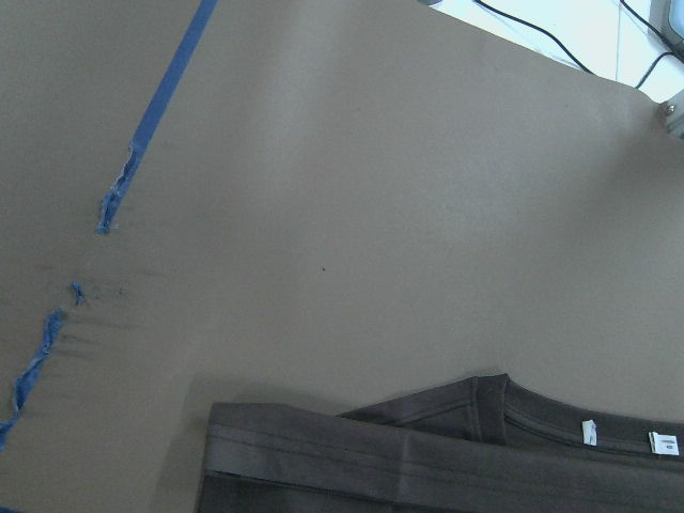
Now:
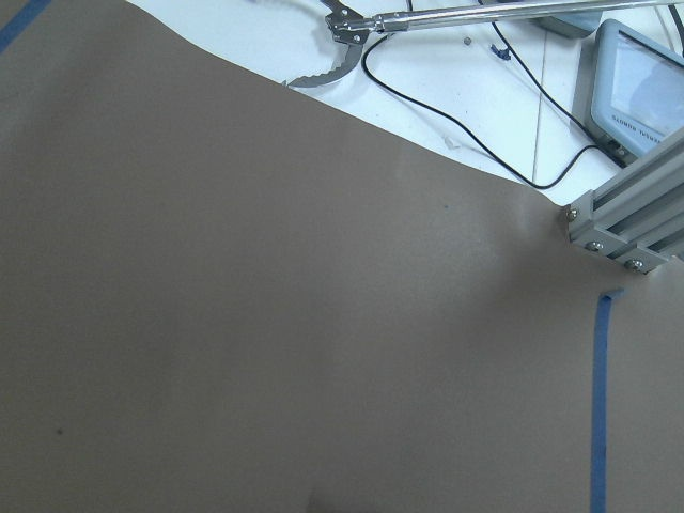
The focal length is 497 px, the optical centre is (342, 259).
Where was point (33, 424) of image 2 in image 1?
[306, 264]
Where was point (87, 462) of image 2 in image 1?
[344, 288]
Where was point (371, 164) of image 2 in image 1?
[505, 71]
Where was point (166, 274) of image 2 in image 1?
[370, 161]
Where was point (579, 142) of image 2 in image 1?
[657, 49]
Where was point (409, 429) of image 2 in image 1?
[553, 273]
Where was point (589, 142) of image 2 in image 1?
[665, 49]
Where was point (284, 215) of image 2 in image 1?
[446, 114]
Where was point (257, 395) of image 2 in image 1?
[445, 247]
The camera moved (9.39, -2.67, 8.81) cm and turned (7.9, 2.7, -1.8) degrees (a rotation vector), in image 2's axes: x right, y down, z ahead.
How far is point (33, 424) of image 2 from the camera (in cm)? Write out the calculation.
In image 1: (306, 264)
Lens distortion: small
Without the rotation = (306, 264) rotated by (-7.9, -2.7, 1.8) degrees = (281, 332)
Shift in x = 281 - 33 = 248 px
Pixels from centre = 281 - 342 = -61 px
Depth = (focal length * move right - pixels from centre * move ahead) / shift = (497 * 9.39 - (-61) * 8.81) / 248 = (4666.83 - (-537.41)) / 248 = 5204.24 / 248 = 21.0 cm
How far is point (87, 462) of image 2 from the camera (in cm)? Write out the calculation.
In image 1: (344, 288)
Lens distortion: small
Without the rotation = (344, 288) rotated by (-7.9, -2.7, 1.8) degrees = (318, 358)
Shift in x = 318 - 87 = 231 px
Pixels from centre = 318 - 342 = -24 px
Depth = (focal length * move right - pixels from centre * move ahead) / shift = (497 * 9.39 - (-24) * 8.81) / 231 = (4666.83 - (-211.44)) / 231 = 4878.27 / 231 = 21.1 cm
